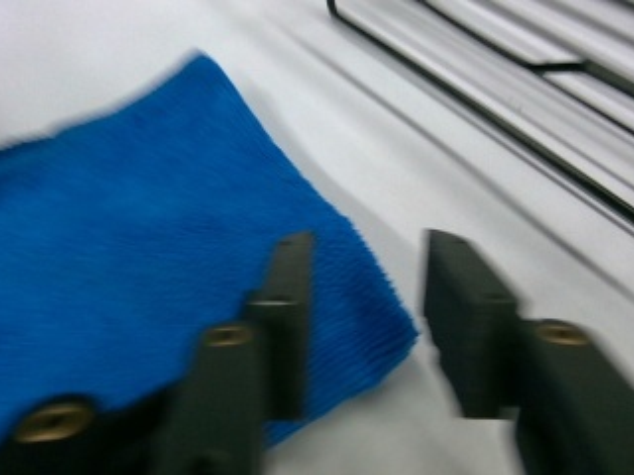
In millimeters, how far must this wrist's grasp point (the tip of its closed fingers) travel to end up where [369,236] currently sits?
48

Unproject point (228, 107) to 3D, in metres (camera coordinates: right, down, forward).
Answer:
(-0.037, -0.054, 0.181)

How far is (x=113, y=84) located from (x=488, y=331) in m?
0.214

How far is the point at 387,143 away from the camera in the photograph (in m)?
0.180

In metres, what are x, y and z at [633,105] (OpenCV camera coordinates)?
(0.134, -0.056, 0.176)

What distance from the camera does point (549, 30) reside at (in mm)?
205

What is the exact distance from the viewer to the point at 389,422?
0.127m

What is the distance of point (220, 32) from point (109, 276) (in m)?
0.146

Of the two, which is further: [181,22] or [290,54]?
[181,22]

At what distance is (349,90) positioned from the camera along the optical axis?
0.197m

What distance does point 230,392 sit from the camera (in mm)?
56

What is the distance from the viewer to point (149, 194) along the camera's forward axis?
0.168 m

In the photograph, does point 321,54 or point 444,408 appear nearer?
point 444,408

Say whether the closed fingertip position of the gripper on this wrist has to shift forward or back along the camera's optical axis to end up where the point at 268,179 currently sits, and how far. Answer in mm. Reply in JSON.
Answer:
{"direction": "forward", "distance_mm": 52}

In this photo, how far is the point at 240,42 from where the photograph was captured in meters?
0.222

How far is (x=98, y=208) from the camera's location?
0.549 ft

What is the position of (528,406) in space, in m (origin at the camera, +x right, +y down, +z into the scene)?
(0.032, 0.026, 0.064)

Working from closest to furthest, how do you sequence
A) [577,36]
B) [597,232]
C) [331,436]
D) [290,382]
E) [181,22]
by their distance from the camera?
[290,382], [331,436], [597,232], [577,36], [181,22]

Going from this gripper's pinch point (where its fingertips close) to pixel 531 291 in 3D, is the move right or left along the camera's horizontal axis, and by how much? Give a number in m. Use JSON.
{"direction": "right", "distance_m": 0.059}

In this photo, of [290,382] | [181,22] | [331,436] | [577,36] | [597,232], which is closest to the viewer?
[290,382]

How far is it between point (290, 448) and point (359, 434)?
0.021 m

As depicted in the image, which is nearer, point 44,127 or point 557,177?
point 557,177

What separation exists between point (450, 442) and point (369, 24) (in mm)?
194

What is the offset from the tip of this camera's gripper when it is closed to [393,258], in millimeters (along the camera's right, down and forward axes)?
(14, 1, 41)

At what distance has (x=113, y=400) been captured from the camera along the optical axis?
0.372 feet

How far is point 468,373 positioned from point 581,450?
26 millimetres

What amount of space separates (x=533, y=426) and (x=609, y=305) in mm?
98
